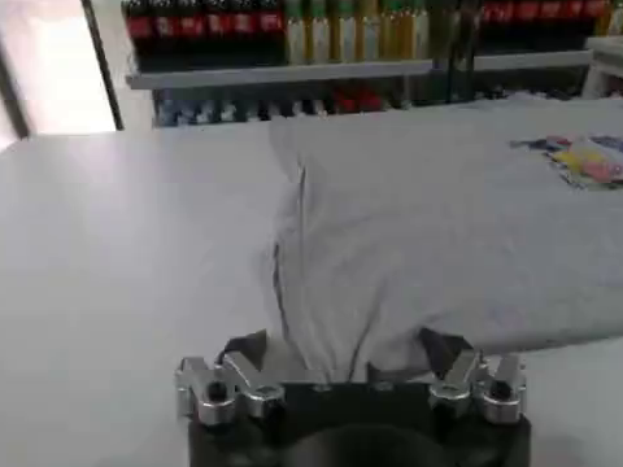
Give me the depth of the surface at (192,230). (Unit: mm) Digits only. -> 339
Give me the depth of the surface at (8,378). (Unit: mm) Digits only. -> 219
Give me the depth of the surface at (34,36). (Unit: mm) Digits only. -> 1725
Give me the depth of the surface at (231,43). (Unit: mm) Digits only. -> 1226
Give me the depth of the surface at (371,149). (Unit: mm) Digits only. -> 466
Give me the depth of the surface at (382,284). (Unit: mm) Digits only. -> 273
